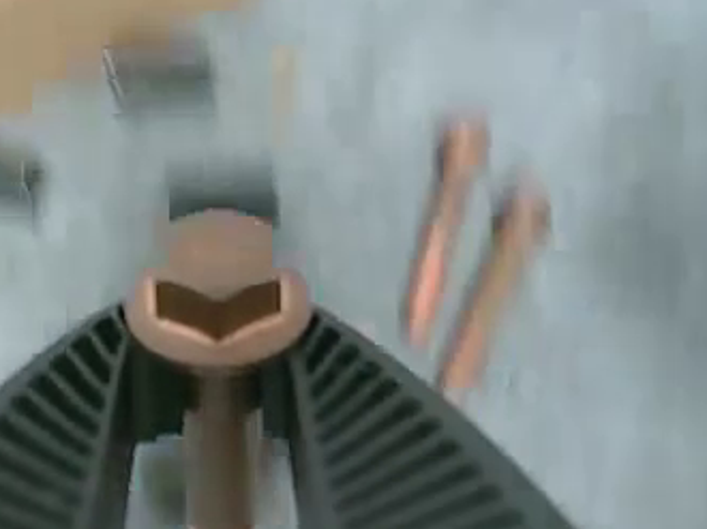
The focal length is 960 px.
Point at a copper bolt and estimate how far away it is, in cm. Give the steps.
Pixel: (465, 142)
Edge pixels: (414, 343), (470, 120)
Size in the image = √((470 − 414)² + (343 − 120)²) = 230 px
True size ≈ 8.1 cm
Depth = focal length × true size ÷ size in the image = 960 × 8.1 ÷ 230 = 33.8 cm
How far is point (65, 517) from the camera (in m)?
0.09
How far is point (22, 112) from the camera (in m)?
0.33
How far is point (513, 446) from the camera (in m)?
0.29
